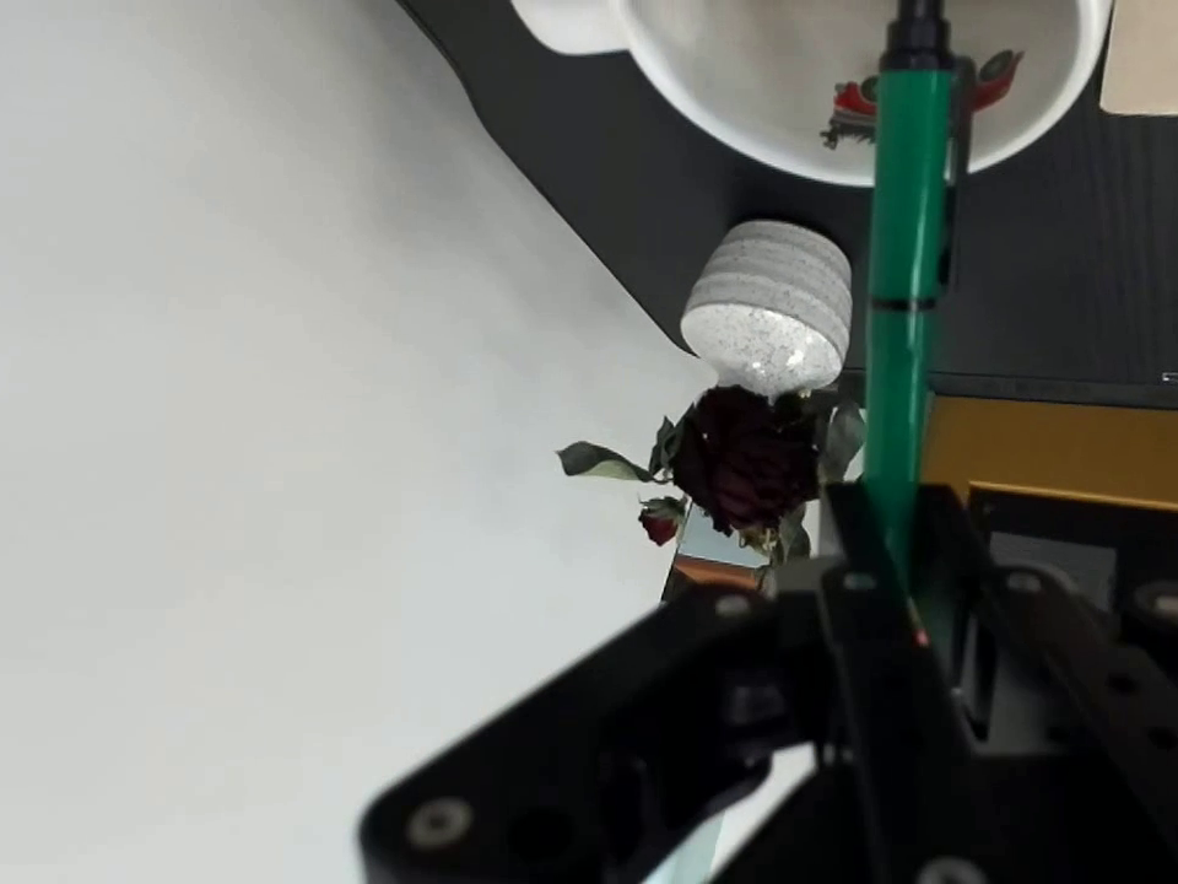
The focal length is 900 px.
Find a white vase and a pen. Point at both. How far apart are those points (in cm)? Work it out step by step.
White vase: pixel (769, 300), depth: about 37.4 cm
Pen: pixel (904, 221), depth: about 14.2 cm
Offset across the image: about 2.6 cm
Depth offset = 37.4 - 14.2 = 23.2 cm
Straight-line distance = sqrt(offset across the image^2 + depth offset^2) = sqrt(2.6^2 + 23.2^2) = 23.3 cm
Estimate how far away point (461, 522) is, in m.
0.56
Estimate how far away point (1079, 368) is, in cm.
44.5
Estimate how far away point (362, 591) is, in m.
0.50
